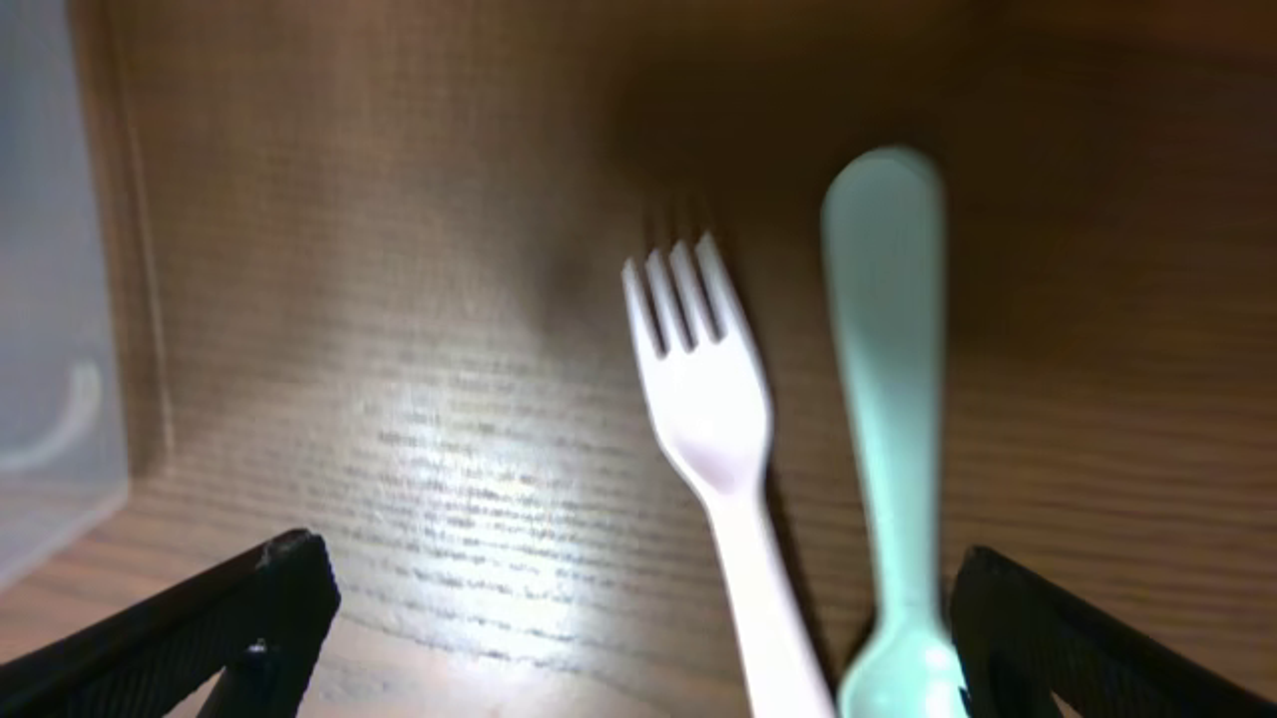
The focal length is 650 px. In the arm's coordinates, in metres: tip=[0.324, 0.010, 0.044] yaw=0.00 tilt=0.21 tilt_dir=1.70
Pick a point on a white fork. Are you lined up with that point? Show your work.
White fork: at (703, 377)
Going straight down, the gripper lands at: (640, 450)
Gap right in the picture ≈ 0.013 m
Gap up in the picture ≈ 0.019 m
Picture right, in the arm's axes = (cos(yaw), sin(yaw)) = (cos(0.00), sin(0.00)) = (1.000, 0.000)
Picture up, in the arm's axes = (-sin(yaw), cos(yaw)) = (0.000, 1.000)
Move = gap right × picture right + gap up × picture up = 0.013 × (1.000, 0.000) + 0.019 × (0.000, 1.000) = (0.013, 0.019) m
Target = tip + move = (0.324, 0.010) + (0.013, 0.019) = (0.337, 0.029) m
Distance to move = √(0.013² + 0.019²) = 0.023 m
Lined up (within 0.02 m)? 0.023 ≥ 0.02, so no
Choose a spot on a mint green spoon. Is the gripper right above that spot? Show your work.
Mint green spoon: at (884, 200)
Going straight down, the gripper lands at: (640, 450)
Gap right in the picture ≈ 0.050 m
Gap up in the picture ≈ 0.057 m
Picture right, in the arm's axes = (cos(yaw), sin(yaw)) = (cos(0.00), sin(0.00)) = (1.000, 0.000)
Picture up, in the arm's axes = (-sin(yaw), cos(yaw)) = (0.000, 1.000)
Move = gap right × picture right + gap up × picture up = 0.050 × (1.000, 0.000) + 0.057 × (0.000, 1.000) = (0.050, 0.057) m
Target = tip + move = (0.324, 0.010) + (0.050, 0.057) = (0.374, 0.067) m
Distance to move = √(0.050² + 0.057²) = 0.076 m
Lined up (within 0.02 m)? 0.076 ≥ 0.02, so no
